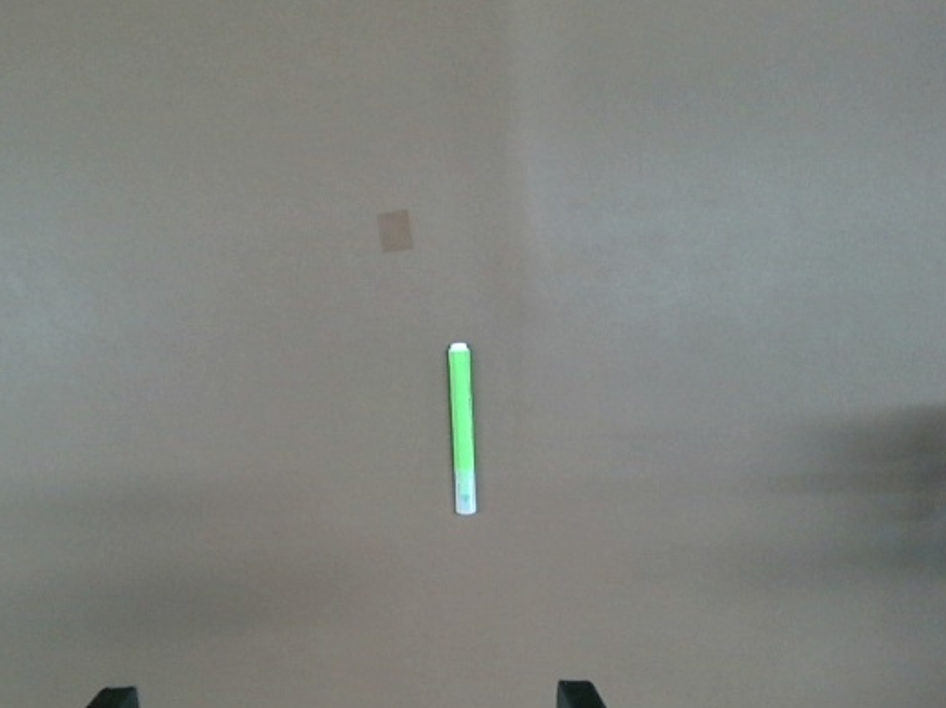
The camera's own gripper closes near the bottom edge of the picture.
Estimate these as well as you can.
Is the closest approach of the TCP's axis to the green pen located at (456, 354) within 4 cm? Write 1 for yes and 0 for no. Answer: 0
